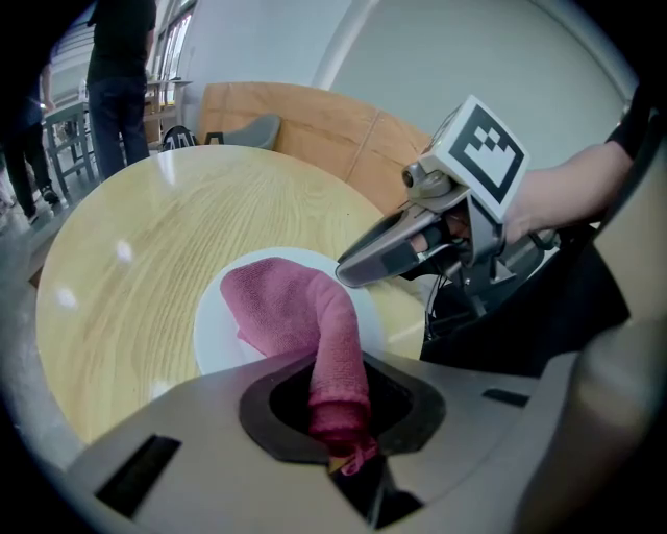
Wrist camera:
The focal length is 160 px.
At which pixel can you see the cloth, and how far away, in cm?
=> column 336, row 386, 6.0 cm
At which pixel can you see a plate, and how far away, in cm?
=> column 215, row 337, 9.1 cm
